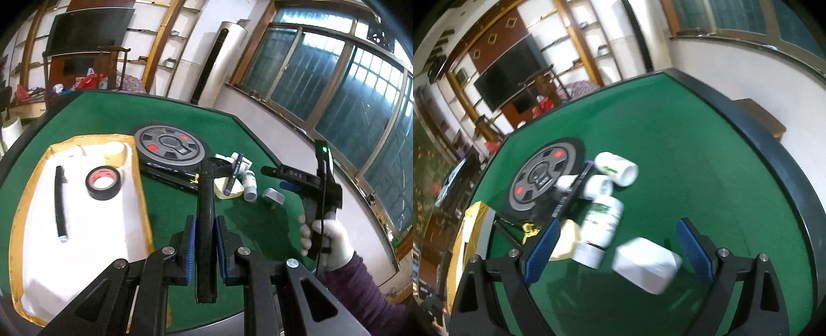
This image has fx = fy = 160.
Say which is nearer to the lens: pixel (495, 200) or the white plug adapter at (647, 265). the white plug adapter at (647, 265)
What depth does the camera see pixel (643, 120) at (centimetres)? ~31.7 centimeters
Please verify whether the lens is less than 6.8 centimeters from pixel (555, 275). no
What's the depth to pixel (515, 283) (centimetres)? ~4.6 centimeters
